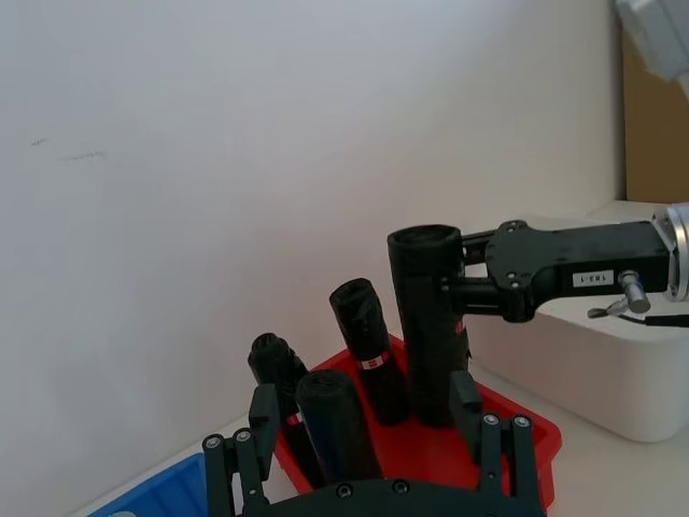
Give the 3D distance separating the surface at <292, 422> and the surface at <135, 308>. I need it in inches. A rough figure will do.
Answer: Approx. 9 inches.
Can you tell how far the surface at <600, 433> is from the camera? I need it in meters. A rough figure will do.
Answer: Approx. 0.37 meters.
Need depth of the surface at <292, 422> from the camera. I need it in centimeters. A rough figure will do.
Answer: Approx. 37 centimeters.
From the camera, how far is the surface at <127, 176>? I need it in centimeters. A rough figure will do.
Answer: Approx. 43 centimeters.
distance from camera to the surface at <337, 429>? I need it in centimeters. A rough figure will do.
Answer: Approx. 28 centimeters.
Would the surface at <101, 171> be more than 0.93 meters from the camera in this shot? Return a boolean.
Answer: False
